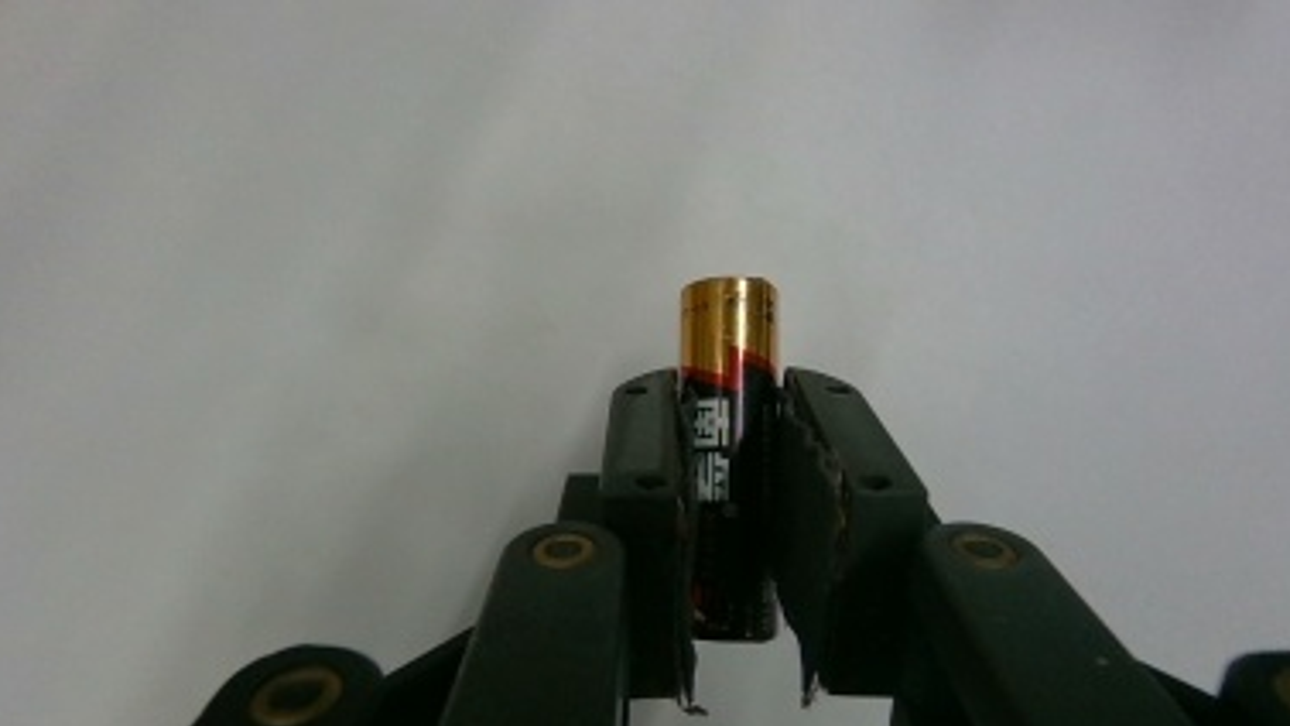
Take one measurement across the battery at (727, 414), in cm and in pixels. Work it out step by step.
Actual size ≈ 4.4 cm
Opposite edges: (727, 279), (727, 638)
Size in the image = 638 − 279 = 359 px
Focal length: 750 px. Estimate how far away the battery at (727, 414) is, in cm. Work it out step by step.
Depth = focal length × actual size ÷ size in the image = 750 × 4.4 ÷ 359 = 9.2 cm
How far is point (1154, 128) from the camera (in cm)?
16.0
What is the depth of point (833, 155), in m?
0.159
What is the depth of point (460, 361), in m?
0.149
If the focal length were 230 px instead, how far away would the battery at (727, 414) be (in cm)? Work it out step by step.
Depth = focal length × actual size ÷ size in the image = 230 × 4.4 ÷ 359 = 2.8 cm
